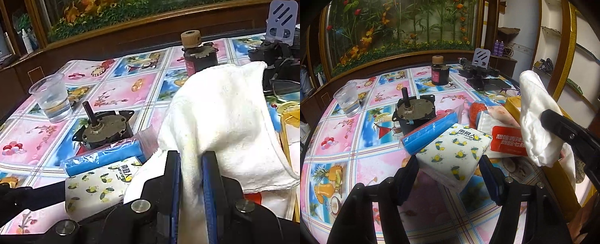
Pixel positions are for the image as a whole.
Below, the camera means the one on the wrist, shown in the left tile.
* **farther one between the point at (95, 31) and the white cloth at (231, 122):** The point at (95, 31).
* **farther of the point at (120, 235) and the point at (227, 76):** The point at (227, 76).
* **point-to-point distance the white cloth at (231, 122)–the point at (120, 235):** 8 cm.
